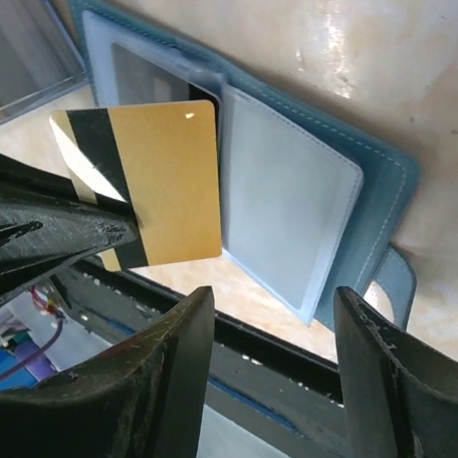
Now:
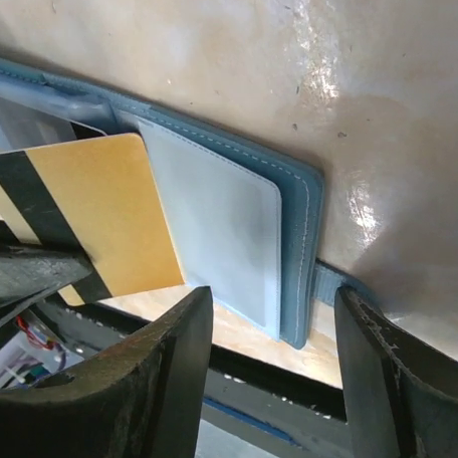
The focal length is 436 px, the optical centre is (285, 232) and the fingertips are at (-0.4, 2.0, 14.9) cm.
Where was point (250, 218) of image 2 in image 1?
[323, 199]
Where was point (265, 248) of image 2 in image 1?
[327, 230]
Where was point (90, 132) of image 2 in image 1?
[204, 95]
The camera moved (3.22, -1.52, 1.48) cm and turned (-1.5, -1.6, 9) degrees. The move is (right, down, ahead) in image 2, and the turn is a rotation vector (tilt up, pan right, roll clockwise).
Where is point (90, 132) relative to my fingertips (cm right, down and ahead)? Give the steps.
Match in image 1: (204, 95)
Lens distortion: small
Corrected for the turn = (204, 95) rotated by (1.5, 1.6, -9) degrees = (195, 97)
Parallax in x = 195 - 90 = 105 px
Pixels from centre = 195 - 285 = -90 px
Depth = (focal length * move right - pixels from centre * move ahead) / parallax = (436 * 3.22 - (-90) * 1.48) / 105 = (1403.92 - (-133.2)) / 105 = 1537.12 / 105 = 14.6 cm
Right of the camera = (x - centre x) * depth / focal length = (90 - 285) * 14.6 / 436 = -6.5 cm
Down from the camera = (y - centre y) * depth / focal length = (132 - 232) * 14.6 / 436 = -3.3 cm
Offset = (right, down, depth) - fingertips = (-6.5, -3.3, 14.6) - (-0.4, 2.0, 14.9) = (-6.1, -5.3, -0.3) cm
Between the fingers? no
